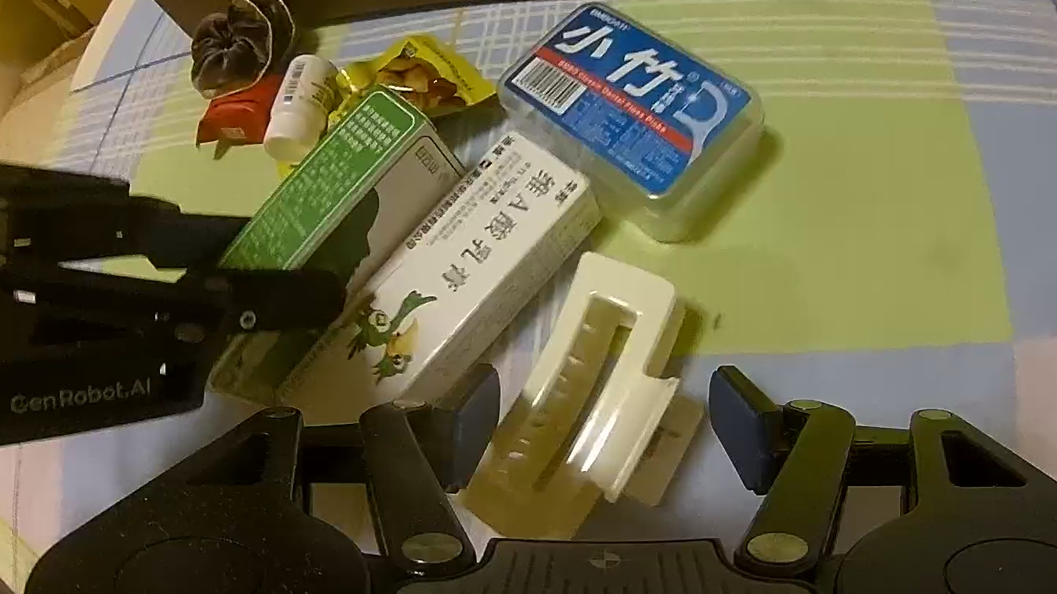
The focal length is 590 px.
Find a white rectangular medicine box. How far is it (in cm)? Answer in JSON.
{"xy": [479, 260], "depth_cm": 18.5}
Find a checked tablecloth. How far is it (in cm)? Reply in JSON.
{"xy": [880, 181], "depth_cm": 19.7}
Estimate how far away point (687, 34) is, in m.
0.237
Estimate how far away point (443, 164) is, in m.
0.193
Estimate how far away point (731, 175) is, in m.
0.198
